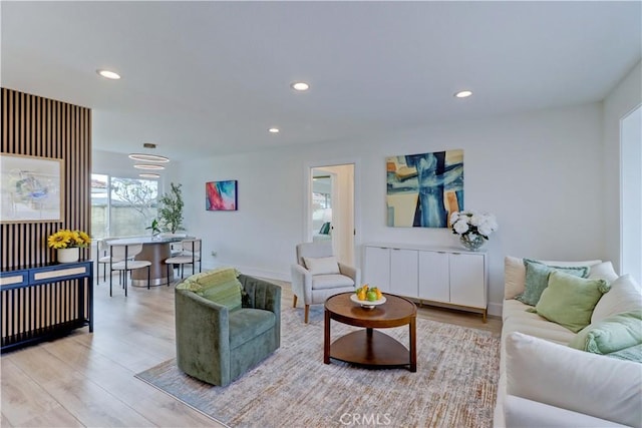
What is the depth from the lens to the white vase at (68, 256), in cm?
318.9
